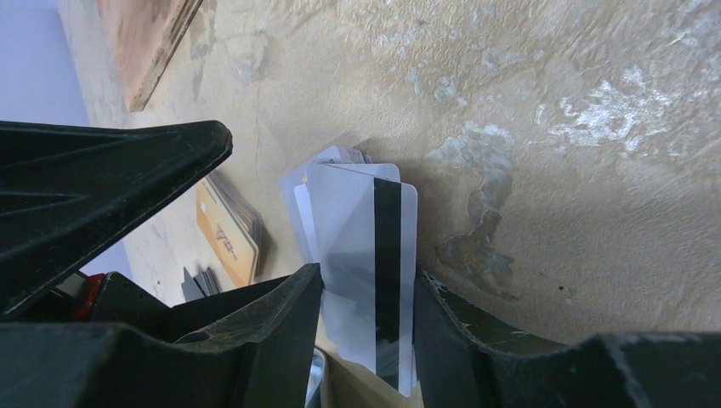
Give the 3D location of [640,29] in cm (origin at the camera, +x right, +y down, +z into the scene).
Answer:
(6.2, -4.1, 8.3)

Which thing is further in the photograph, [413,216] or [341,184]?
[341,184]

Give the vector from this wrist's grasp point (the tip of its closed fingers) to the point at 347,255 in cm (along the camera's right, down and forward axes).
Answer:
(-0.6, -0.7, 0.6)

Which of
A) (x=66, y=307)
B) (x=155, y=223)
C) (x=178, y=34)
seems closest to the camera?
(x=66, y=307)

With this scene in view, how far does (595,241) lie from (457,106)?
58 millimetres

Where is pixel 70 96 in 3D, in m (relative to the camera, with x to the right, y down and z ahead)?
(-0.581, -0.220, 0.712)

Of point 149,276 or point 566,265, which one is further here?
point 149,276

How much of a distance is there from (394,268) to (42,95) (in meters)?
0.860

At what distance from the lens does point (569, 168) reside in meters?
0.101

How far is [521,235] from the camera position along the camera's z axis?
0.115m

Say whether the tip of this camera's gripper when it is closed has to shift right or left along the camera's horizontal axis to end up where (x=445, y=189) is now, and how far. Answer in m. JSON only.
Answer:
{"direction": "right", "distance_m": 0.030}

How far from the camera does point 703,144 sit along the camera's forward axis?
8.0 centimetres

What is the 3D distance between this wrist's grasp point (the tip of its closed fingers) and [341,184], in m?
0.037

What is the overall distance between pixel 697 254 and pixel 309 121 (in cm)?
15.4

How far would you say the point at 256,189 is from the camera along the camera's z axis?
239mm

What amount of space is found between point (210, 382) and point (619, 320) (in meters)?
0.104

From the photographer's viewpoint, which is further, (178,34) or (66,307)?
(178,34)

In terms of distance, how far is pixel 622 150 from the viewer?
0.091 meters

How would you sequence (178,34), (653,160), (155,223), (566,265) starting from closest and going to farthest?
(653,160) → (566,265) → (178,34) → (155,223)

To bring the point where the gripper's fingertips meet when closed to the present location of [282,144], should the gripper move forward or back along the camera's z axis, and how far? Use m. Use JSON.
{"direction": "forward", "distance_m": 0.056}

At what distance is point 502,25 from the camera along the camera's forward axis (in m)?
0.105

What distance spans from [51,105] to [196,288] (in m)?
0.619

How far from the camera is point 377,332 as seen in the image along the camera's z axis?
0.500 feet

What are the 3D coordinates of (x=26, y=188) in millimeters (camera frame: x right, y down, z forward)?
(-90, -6, 97)

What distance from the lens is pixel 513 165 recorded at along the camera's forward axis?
0.368 ft

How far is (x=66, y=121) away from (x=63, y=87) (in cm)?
6.8

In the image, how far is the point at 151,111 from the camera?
372mm
